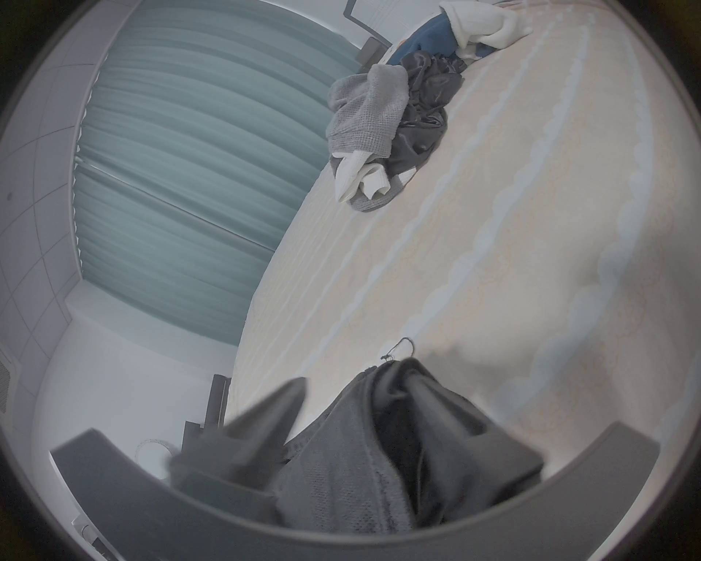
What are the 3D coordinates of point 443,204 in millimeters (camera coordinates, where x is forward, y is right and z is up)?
(153, 83, 69)

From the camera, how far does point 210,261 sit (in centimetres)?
152.1

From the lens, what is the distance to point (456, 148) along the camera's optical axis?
16.0 cm

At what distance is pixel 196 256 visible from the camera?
1449 millimetres

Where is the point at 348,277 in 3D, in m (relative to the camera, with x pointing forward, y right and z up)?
(0.246, -0.003, 0.005)

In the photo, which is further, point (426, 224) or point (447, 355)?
point (426, 224)

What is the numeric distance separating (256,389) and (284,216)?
1323 millimetres

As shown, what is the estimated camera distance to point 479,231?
115 millimetres

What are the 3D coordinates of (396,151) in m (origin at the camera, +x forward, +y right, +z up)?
(0.189, 0.054, 0.149)

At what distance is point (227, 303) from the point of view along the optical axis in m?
1.84

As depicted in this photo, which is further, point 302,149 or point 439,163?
point 302,149

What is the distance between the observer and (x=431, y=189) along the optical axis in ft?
0.57

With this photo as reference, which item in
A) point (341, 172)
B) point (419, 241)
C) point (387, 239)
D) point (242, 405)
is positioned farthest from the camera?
point (242, 405)

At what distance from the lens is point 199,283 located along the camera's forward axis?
1616 millimetres

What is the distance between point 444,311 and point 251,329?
96.2 centimetres

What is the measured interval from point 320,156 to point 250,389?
1.43m

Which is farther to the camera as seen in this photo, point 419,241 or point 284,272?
point 284,272

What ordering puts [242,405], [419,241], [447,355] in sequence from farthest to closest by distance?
[242,405], [419,241], [447,355]

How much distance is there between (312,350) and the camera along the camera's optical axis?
251 millimetres

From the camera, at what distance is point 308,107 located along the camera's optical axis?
0.99 meters

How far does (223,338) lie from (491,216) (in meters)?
2.79

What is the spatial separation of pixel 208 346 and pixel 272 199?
2.04 meters

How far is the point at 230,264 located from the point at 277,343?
1.54 metres
